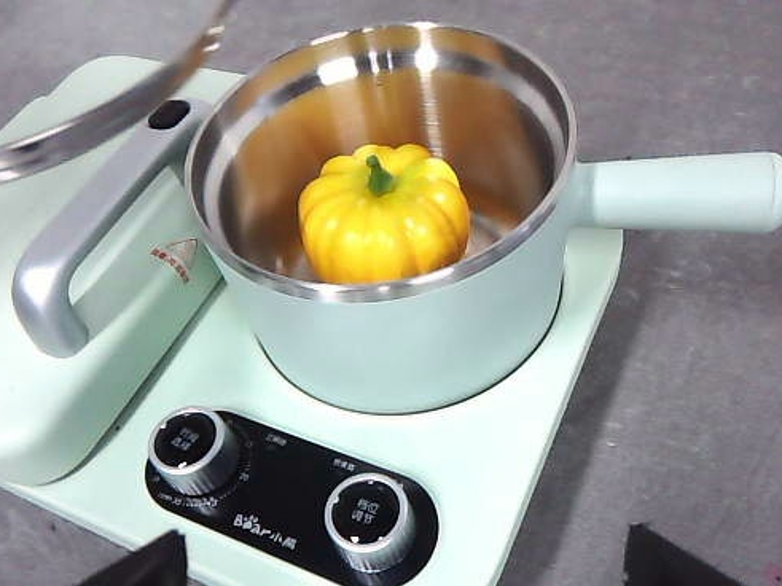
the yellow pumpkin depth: 31.3 cm
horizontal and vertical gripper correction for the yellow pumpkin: left 0.8 cm, up 2.8 cm
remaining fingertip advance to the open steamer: 15.6 cm
